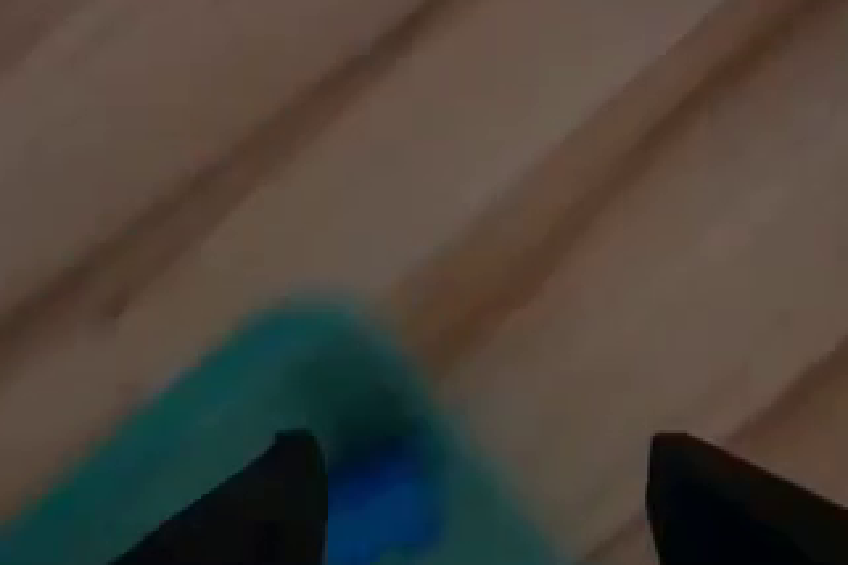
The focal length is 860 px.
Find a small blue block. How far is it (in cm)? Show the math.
Position in the image: (387, 502)
Edge pixels: (356, 465), (391, 554)
Apparent size = sqrt((391 - 356)^2 + (554 - 465)^2) = 96 px
Actual size: about 2.4 cm
Distance from the camera = focal length * actual size / apparent size = 860 * 2.4 / 96 = 21.5 cm
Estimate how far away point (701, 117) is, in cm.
23.6
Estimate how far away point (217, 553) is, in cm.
7.1
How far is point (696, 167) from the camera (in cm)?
23.7
